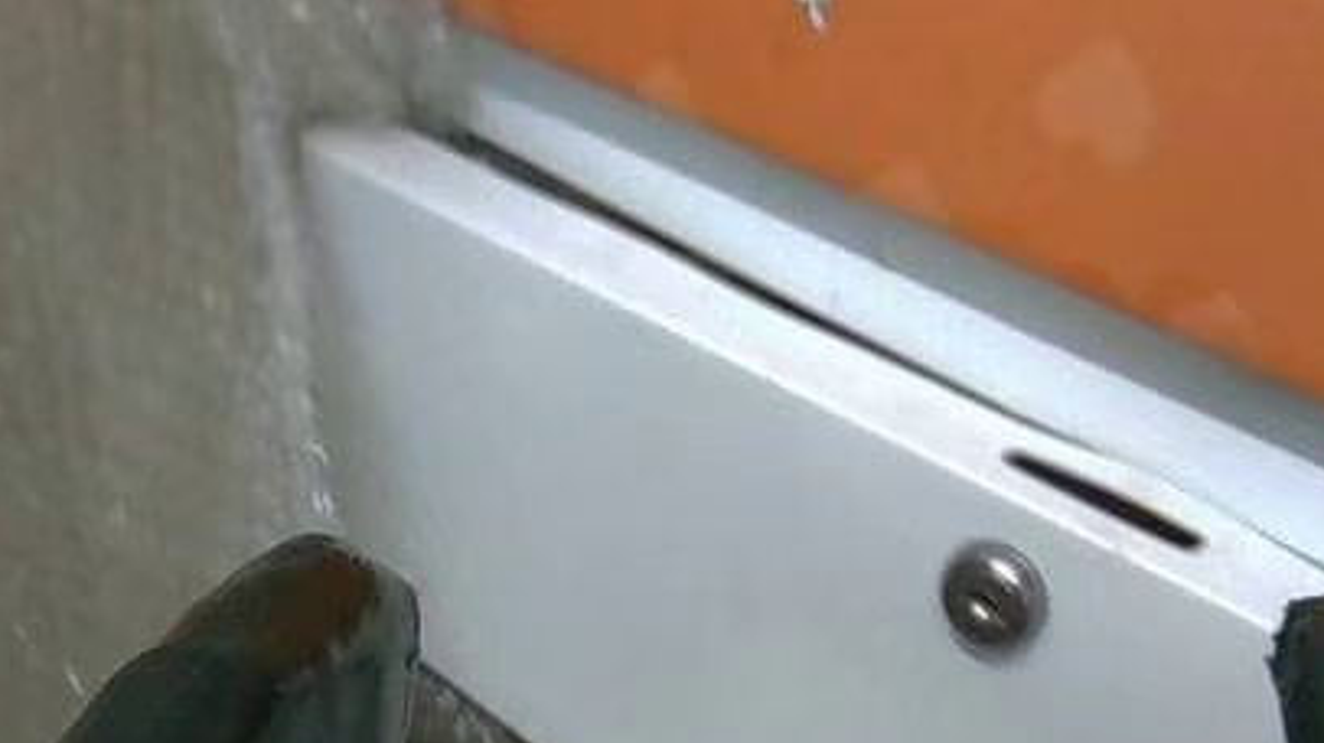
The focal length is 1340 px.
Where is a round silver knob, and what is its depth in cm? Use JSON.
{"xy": [993, 597], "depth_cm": 24.2}
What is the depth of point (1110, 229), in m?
0.226
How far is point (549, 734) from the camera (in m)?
0.349
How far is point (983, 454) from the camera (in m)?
0.235
